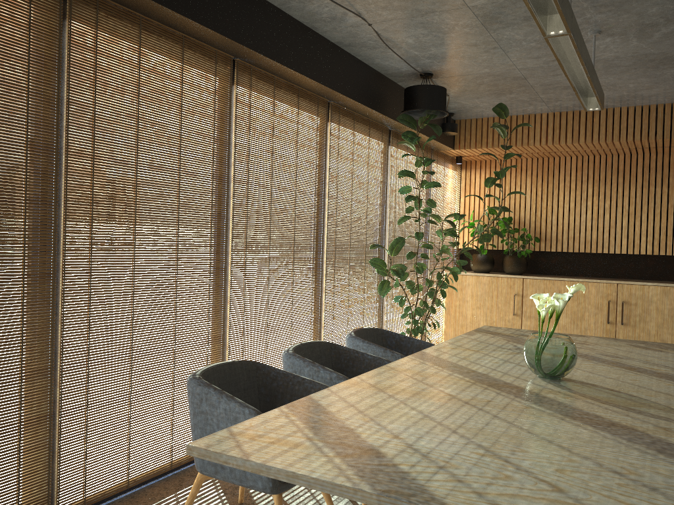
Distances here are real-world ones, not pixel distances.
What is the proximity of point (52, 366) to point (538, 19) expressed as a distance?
3261 mm

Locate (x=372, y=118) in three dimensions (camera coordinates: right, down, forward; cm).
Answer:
(40, -150, 650)

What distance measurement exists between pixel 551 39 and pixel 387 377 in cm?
216

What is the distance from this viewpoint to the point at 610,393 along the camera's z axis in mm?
3009

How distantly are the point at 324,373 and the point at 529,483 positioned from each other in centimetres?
199

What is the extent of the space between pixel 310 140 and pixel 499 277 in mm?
4345

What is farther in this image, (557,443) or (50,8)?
(50,8)

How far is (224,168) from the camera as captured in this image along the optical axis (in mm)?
4462

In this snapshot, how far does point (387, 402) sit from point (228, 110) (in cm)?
273

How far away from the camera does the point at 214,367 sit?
3.30m

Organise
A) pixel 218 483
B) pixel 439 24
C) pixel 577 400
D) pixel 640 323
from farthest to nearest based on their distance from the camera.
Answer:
pixel 640 323 > pixel 439 24 > pixel 218 483 > pixel 577 400

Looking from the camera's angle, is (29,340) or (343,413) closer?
(343,413)

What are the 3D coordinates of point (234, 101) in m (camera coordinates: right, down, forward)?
(-0.80, -1.18, 4.54)

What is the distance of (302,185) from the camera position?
5420mm

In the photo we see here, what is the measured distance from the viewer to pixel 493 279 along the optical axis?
8675 mm

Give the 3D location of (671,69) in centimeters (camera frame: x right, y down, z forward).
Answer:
(333, -182, 580)

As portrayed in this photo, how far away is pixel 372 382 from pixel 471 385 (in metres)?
0.52

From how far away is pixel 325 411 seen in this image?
2520 mm

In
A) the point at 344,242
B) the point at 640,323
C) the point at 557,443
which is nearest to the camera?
the point at 557,443

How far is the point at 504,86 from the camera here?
6.60 meters

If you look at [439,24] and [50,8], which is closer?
[50,8]

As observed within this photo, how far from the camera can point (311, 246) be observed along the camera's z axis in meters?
5.59

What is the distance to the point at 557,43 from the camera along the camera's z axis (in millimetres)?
3453
